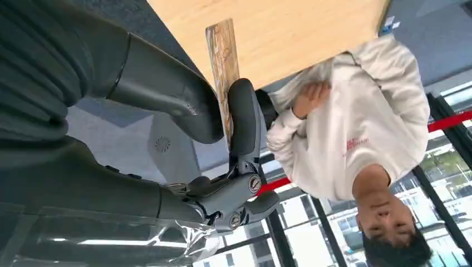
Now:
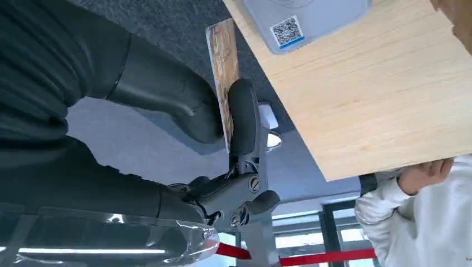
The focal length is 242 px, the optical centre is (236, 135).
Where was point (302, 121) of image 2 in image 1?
[179, 28]
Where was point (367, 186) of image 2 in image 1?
[269, 117]
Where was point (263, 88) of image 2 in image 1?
[173, 44]
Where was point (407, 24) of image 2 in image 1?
out of view
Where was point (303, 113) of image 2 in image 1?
[176, 18]
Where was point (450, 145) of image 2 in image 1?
[308, 53]
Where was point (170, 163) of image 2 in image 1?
[90, 142]
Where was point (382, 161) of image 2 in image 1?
[264, 75]
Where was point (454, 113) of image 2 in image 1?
[297, 16]
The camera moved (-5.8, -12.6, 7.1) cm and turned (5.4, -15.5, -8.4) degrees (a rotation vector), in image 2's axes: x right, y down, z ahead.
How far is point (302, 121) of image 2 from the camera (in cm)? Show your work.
In image 1: (179, 28)
Lens distortion: small
With the camera's turn undone = (179, 28) rotated by (-5.4, 15.5, 8.4) degrees = (260, 54)
Shift in y = 54 - 121 = -67 px
Pixels from centre = 54 - 135 = -81 px
Depth = (focal length * move down - pixels from centre * move ahead) / shift = (242 * (-12.6) - (-81) * 7.1) / (-67) = (-3049.2 - (-575.1)) / (-67) = -2474.1 / (-67) = 36.9 cm
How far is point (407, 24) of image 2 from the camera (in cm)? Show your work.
In image 1: out of view, so can't triangulate
Depth: about 22.6 cm
